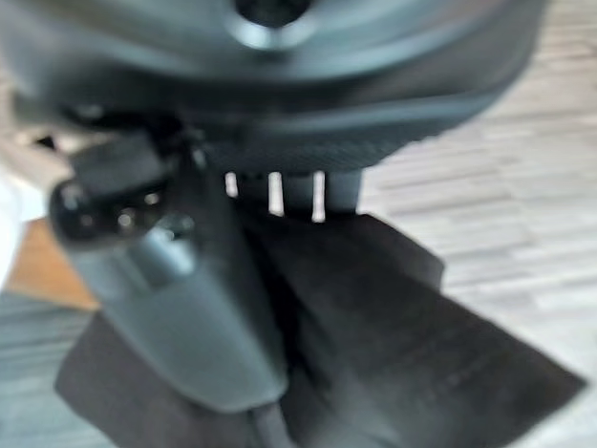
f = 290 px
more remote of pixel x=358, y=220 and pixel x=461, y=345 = pixel x=358, y=220
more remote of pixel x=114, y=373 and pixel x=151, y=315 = pixel x=114, y=373
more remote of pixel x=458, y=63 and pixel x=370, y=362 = pixel x=370, y=362
